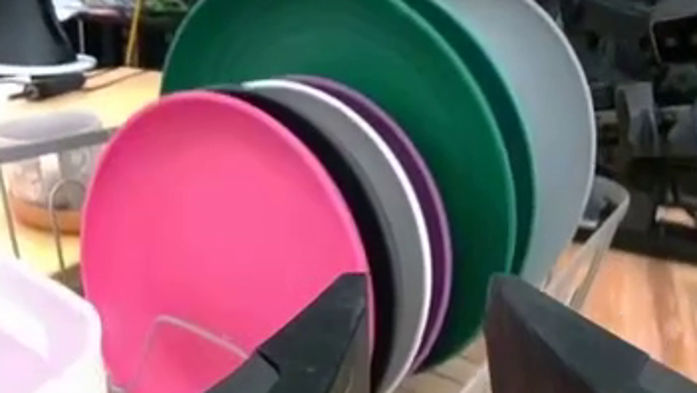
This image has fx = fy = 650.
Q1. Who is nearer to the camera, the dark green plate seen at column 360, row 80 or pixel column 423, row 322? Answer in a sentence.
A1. Looking at the dark green plate seen at column 360, row 80 and pixel column 423, row 322, what sits nearer the lens is pixel column 423, row 322.

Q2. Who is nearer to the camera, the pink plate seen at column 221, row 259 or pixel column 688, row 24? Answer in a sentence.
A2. Looking at the pink plate seen at column 221, row 259 and pixel column 688, row 24, what sits nearer the lens is the pink plate seen at column 221, row 259.

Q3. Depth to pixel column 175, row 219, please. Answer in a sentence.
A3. The z-distance from the camera to pixel column 175, row 219 is 322 mm.

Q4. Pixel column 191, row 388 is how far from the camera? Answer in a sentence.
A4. The distance from the camera to pixel column 191, row 388 is 328 mm.

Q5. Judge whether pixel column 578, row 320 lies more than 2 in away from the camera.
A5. yes

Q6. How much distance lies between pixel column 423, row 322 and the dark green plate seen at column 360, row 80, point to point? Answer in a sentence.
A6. A straight line from pixel column 423, row 322 to the dark green plate seen at column 360, row 80 would be 128 mm long.

